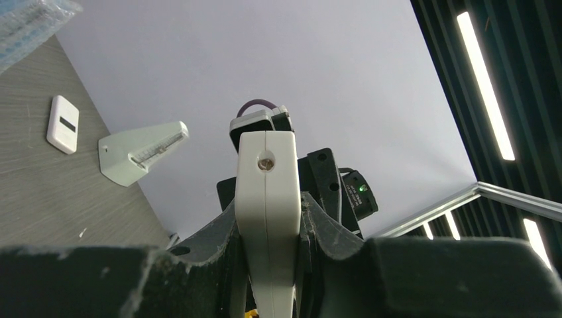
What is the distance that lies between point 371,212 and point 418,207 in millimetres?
686

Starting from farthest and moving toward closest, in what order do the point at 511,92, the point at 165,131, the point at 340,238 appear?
the point at 511,92 → the point at 165,131 → the point at 340,238

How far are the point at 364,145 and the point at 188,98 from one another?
0.53 meters

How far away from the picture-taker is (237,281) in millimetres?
88

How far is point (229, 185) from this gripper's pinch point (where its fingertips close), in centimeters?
11.6

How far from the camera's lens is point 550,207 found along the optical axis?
680 millimetres

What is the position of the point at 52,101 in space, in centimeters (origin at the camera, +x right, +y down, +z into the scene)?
(-46.4, -11.8, 57.5)

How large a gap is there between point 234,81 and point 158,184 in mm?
365

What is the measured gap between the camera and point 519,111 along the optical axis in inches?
78.85

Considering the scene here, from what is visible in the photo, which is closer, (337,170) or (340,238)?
(340,238)

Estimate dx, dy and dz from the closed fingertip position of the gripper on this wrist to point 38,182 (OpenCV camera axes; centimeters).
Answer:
(-39.1, 1.9, 31.0)

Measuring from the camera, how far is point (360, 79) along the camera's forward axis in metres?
0.84

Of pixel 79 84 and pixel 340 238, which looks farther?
pixel 79 84

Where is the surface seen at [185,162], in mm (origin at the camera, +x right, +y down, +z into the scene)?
(-273, 9, 816)

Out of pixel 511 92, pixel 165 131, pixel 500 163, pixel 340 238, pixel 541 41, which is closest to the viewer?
pixel 340 238

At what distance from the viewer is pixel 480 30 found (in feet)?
6.75

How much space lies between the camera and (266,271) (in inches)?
4.09

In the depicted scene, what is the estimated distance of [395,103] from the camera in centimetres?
86.4

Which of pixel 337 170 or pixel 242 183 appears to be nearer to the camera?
pixel 242 183

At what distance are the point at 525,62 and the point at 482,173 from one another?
114.3 centimetres

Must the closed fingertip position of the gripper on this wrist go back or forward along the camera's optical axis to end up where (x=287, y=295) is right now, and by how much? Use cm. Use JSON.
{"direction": "back", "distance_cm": 3.2}

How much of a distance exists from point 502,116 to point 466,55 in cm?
56.2

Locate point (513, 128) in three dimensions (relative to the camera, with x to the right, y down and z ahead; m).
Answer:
(1.775, -0.240, 2.161)

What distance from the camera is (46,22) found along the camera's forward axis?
338mm

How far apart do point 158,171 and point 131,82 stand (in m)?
0.25

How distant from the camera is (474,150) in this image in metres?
2.63

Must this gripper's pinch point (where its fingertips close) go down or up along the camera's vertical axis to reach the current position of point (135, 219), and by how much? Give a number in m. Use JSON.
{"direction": "down", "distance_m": 0.126}
